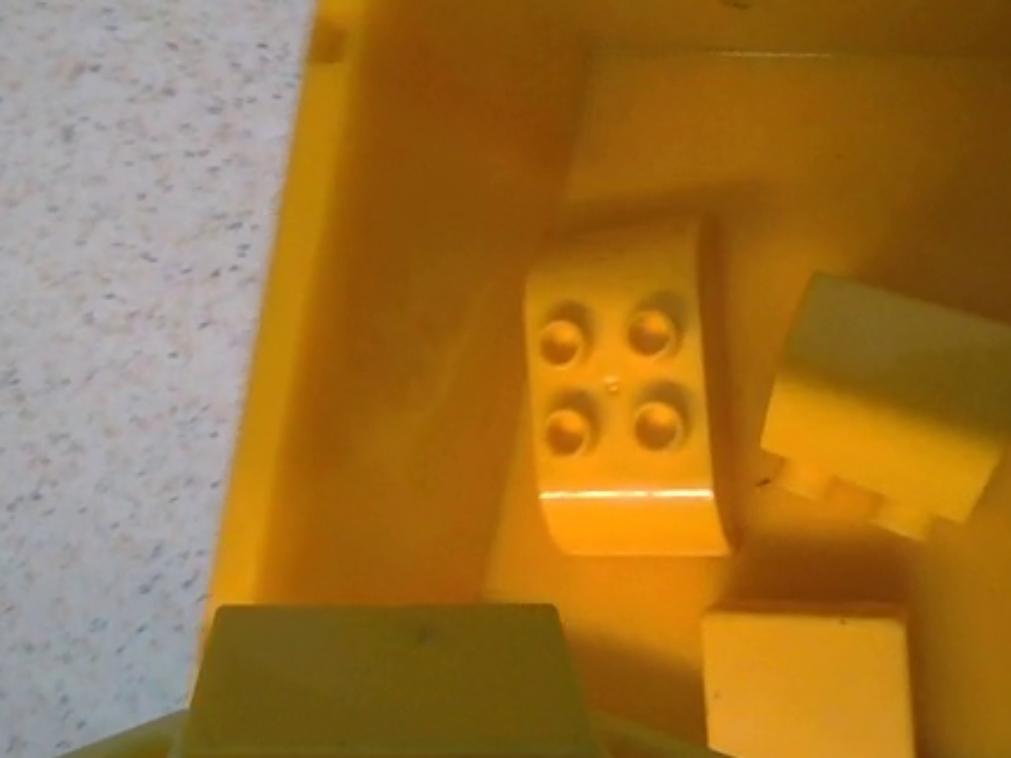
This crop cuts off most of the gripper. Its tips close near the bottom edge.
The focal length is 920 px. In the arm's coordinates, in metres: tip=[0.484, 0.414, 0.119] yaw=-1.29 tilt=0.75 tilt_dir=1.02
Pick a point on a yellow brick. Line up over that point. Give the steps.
Yellow brick: pixel (396, 691)
Going straight down, the gripper lands at: (389, 756)
Gap right in the picture: about 0.010 m
Gap up in the picture: about 0.011 m
Picture right, in the arm's axes = (cos(yaw), sin(yaw)) = (cos(-1.29), sin(-1.29)) = (0.277, -0.961)
Picture up, in the arm's axes = (-sin(yaw), cos(yaw)) = (0.961, 0.277)
Move = gap right * picture right + gap up * picture up = 0.010 * (0.277, -0.961) + 0.011 * (0.961, 0.277) = (0.013, -0.007) m
New position = tip + move = (0.484, 0.414) + (0.013, -0.007) = (0.497, 0.407) m
Distance to move = sqrt(0.013^2 + (-0.007)^2) = 0.015 m
Lined up already (within 0.02 m)? 0.015 < 0.02, so yes
